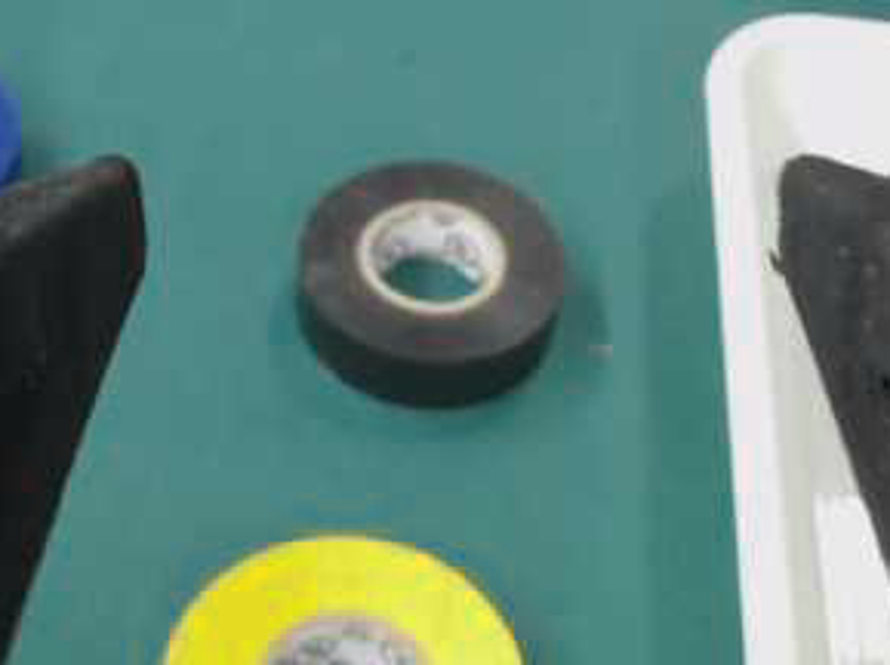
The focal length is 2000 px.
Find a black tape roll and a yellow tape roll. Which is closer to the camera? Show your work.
Black tape roll: at (423, 352), depth ~ 45.7 cm
Yellow tape roll: at (374, 608), depth ~ 40.8 cm
Compare the depths: 40.8 < 45.7
Closer: yellow tape roll
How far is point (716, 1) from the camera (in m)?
0.596
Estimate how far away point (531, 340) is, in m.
0.467
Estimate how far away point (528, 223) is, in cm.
49.2
